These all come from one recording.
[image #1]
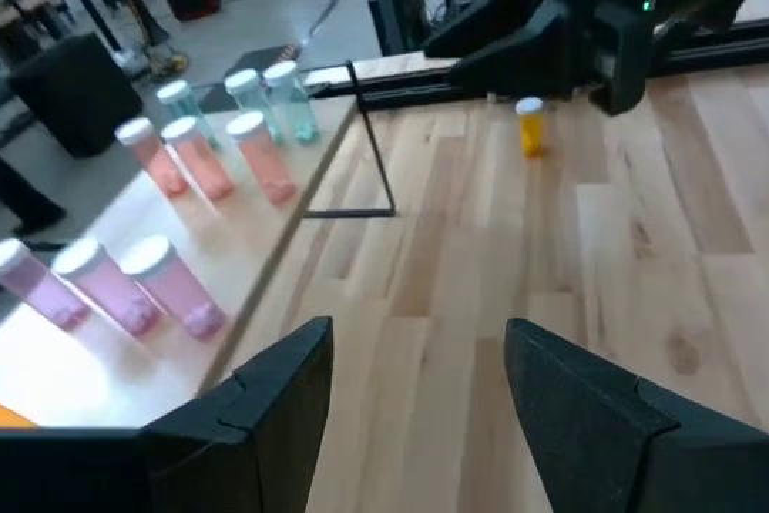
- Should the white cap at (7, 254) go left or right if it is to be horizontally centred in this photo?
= right
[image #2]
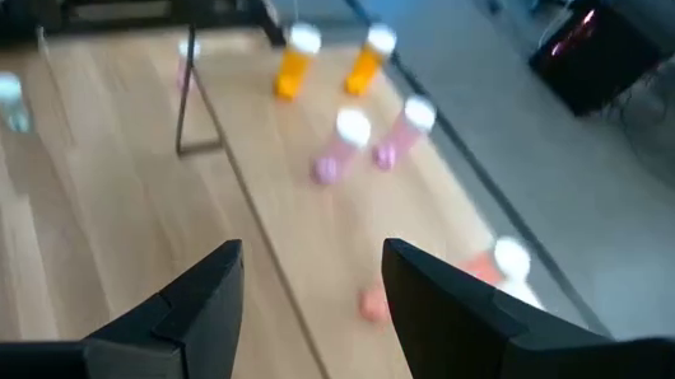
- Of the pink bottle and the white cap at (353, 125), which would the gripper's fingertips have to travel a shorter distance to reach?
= white cap
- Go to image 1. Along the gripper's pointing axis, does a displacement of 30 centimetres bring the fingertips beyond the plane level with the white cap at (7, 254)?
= yes
